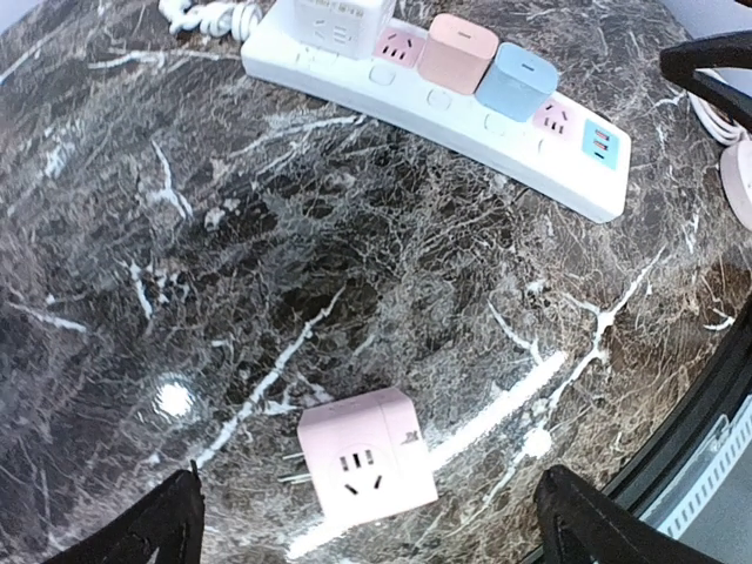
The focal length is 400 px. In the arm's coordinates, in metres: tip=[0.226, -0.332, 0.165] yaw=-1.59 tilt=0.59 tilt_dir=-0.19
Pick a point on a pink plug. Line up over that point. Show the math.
Pink plug: at (364, 447)
Spot straight below the gripper: (352, 427)
Gap right in the picture ~ 0.006 m
Gap up in the picture ~ -0.010 m
Picture right, in the arm's axes = (cos(yaw), sin(yaw)) = (cos(-1.59), sin(-1.59)) = (-0.019, -1.000)
Picture up, in the arm's axes = (-sin(yaw), cos(yaw)) = (1.000, -0.019)
Move = gap right * picture right + gap up * picture up = 0.006 * (-0.019, -1.000) + (-0.010) * (1.000, -0.019) = (-0.010, -0.006) m
Target = tip + move = (0.226, -0.332) + (-0.010, -0.006) = (0.216, -0.338) m
Distance to move = sqrt((-0.010)**2 + (-0.006)**2) = 0.012 m
Lined up before moving (within 0.02 m)? 0.012 < 0.02, so yes
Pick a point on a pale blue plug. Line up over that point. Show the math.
Pale blue plug: at (521, 79)
Spot straight below the gripper: (352, 427)
Gap right in the picture ~ 0.102 m
Gap up in the picture ~ 0.193 m
Picture right, in the arm's axes = (cos(yaw), sin(yaw)) = (cos(-1.59), sin(-1.59)) = (-0.019, -1.000)
Picture up, in the arm's axes = (-sin(yaw), cos(yaw)) = (1.000, -0.019)
Move = gap right * picture right + gap up * picture up = 0.102 * (-0.019, -1.000) + 0.193 * (1.000, -0.019) = (0.191, -0.106) m
Target = tip + move = (0.226, -0.332) + (0.191, -0.106) = (0.417, -0.438) m
Distance to move = sqrt(0.191**2 + (-0.106)**2) = 0.218 m
Lined up before moving (within 0.02 m)? 0.218 >= 0.02, so no
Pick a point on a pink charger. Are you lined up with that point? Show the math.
Pink charger: at (461, 47)
Spot straight below the gripper: (352, 427)
Gap right in the picture ~ 0.066 m
Gap up in the picture ~ 0.210 m
Picture right, in the arm's axes = (cos(yaw), sin(yaw)) = (cos(-1.59), sin(-1.59)) = (-0.019, -1.000)
Picture up, in the arm's axes = (-sin(yaw), cos(yaw)) = (1.000, -0.019)
Move = gap right * picture right + gap up * picture up = 0.066 * (-0.019, -1.000) + 0.210 * (1.000, -0.019) = (0.209, -0.070) m
Target = tip + move = (0.226, -0.332) + (0.209, -0.070) = (0.435, -0.402) m
Distance to move = sqrt(0.209**2 + (-0.070)**2) = 0.220 m
Lined up (within 0.02 m)? 0.220 >= 0.02, so no
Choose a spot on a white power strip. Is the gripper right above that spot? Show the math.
White power strip: at (546, 161)
Spot straight below the gripper: (352, 427)
Gap right in the picture ~ 0.136 m
Gap up in the picture ~ 0.159 m
Picture right, in the arm's axes = (cos(yaw), sin(yaw)) = (cos(-1.59), sin(-1.59)) = (-0.019, -1.000)
Picture up, in the arm's axes = (-sin(yaw), cos(yaw)) = (1.000, -0.019)
Move = gap right * picture right + gap up * picture up = 0.136 * (-0.019, -1.000) + 0.159 * (1.000, -0.019) = (0.156, -0.139) m
Target = tip + move = (0.226, -0.332) + (0.156, -0.139) = (0.382, -0.471) m
Distance to move = sqrt(0.156**2 + (-0.139)**2) = 0.209 m
Lined up (within 0.02 m)? 0.209 >= 0.02, so no
